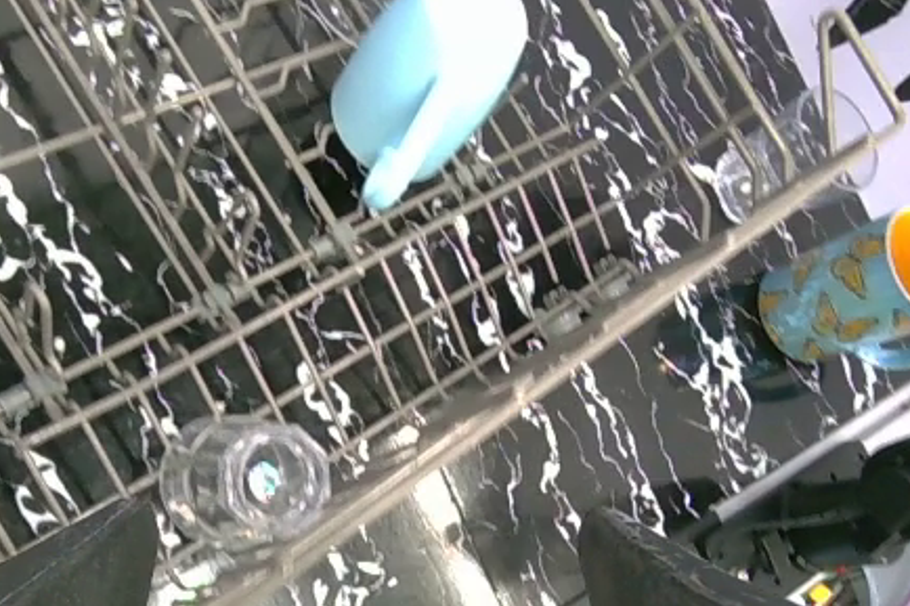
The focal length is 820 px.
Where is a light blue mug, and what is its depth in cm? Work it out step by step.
Location: (428, 72)
Edges: (369, 29), (477, 128)
Size in pixels = √((477 - 369)² + (128 - 29)²) = 147 px
True size ≈ 7.7 cm
Depth = focal length · true size / size in pixels = 820 · 7.7 / 147 = 43.0 cm
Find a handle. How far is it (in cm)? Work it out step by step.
Location: (401, 162)
Edges: (369, 207), (448, 88)
Size in pixels = √((448 - 369)² + (207 - 88)²) = 143 px
True size ≈ 7.7 cm
Depth = focal length · true size / size in pixels = 820 · 7.7 / 143 = 44.2 cm
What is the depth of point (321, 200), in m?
0.485
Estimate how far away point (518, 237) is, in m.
0.568
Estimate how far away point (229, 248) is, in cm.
46.9
